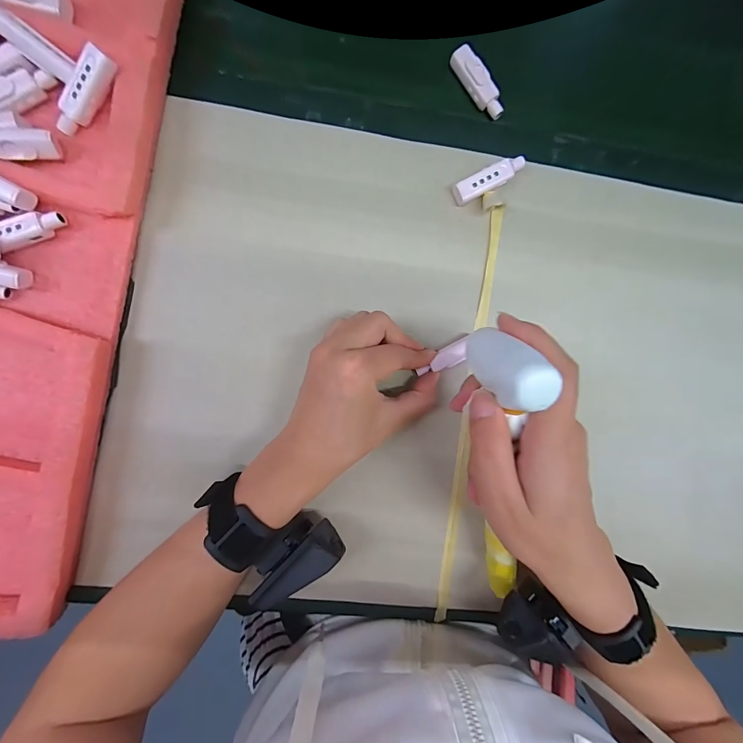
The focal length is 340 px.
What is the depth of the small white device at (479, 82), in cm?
26.7
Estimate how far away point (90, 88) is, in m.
0.22
